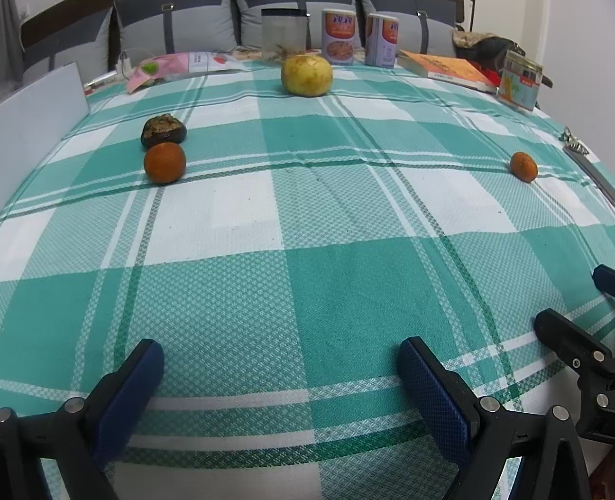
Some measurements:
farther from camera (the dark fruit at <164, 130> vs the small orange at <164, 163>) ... the dark fruit
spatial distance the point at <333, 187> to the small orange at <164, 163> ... 11.5 centimetres
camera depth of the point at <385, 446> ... 8.5 centimetres
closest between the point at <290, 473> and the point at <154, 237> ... the point at <290, 473>
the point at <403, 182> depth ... 19.6 centimetres
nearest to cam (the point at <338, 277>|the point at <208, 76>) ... the point at <338, 277>
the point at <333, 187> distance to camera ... 18.6 centimetres
